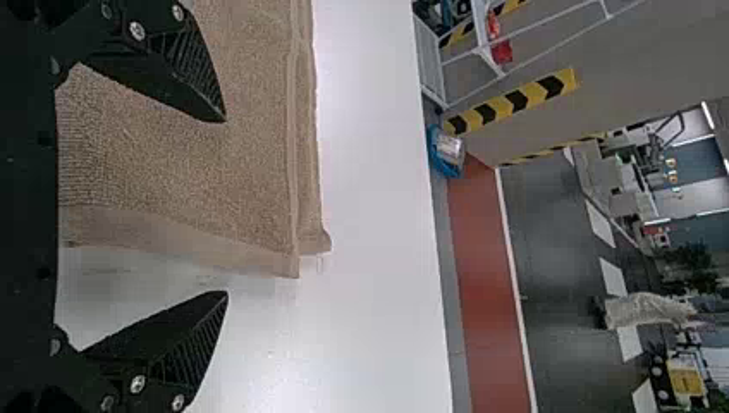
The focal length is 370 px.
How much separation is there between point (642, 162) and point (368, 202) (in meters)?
10.905

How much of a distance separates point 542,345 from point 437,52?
2.336m

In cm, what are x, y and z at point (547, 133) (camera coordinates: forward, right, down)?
(241.6, 115.3, -46.4)

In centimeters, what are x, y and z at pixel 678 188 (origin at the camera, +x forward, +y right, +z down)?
(1037.7, 864.8, -46.1)

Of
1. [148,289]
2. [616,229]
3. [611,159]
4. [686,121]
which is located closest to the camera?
[148,289]

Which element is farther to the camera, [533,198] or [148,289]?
[533,198]

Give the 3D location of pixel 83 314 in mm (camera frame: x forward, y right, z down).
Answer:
(171, -133, 50)

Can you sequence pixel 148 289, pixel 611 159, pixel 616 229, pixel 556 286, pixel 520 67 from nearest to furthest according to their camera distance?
1. pixel 148 289
2. pixel 520 67
3. pixel 556 286
4. pixel 611 159
5. pixel 616 229

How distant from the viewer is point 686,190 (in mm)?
10292

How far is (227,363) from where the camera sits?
8.51 inches

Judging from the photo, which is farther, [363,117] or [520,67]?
[520,67]

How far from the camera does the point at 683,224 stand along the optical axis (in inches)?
433.70

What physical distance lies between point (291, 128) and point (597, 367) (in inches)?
192.86

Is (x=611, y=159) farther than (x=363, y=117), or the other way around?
(x=611, y=159)

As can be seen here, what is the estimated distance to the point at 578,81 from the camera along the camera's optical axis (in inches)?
75.86

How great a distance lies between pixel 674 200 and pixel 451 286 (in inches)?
463.90

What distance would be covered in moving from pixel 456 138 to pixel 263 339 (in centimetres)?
210.5

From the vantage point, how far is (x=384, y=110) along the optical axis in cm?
41.9

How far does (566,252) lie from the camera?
13.881 feet

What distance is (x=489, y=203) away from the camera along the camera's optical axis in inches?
108.30

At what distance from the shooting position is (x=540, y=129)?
2.383 m

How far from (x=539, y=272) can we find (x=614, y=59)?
199.2 centimetres

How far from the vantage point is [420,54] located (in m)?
2.264
